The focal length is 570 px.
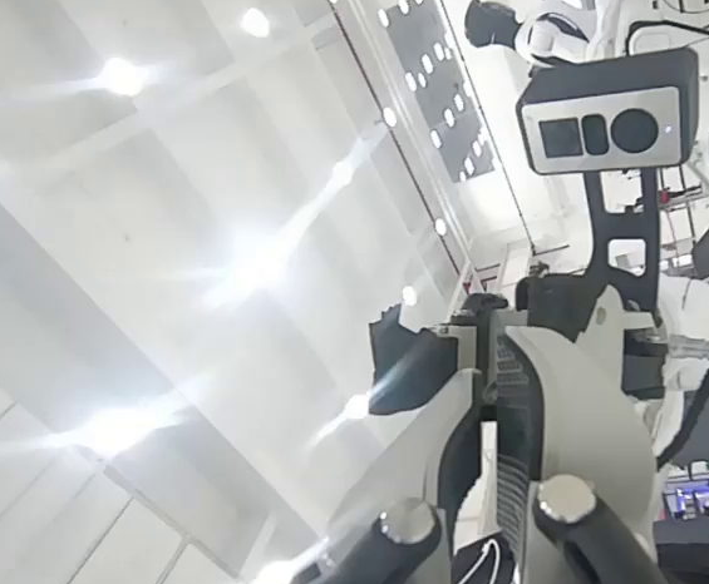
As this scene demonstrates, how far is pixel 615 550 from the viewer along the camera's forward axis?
2.76 inches

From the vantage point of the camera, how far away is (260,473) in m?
4.53

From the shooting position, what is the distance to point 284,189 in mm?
5299

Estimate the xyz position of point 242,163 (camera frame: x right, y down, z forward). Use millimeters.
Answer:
(-829, -1005, 5083)

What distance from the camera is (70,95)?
4338 mm

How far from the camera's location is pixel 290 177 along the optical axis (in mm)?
5370

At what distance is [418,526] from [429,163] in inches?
267.52

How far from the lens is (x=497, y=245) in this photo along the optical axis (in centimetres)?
704.7

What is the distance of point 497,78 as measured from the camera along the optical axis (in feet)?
20.66

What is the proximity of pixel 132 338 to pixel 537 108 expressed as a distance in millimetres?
4207

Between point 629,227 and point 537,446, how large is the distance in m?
0.20

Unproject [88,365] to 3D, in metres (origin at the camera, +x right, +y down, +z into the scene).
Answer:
(-1.662, 0.524, 4.117)

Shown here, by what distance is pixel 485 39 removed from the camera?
263.7 centimetres

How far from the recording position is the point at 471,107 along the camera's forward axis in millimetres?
6531

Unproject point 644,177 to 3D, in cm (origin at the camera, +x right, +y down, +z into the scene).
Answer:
(12.9, -5.1, 23.4)
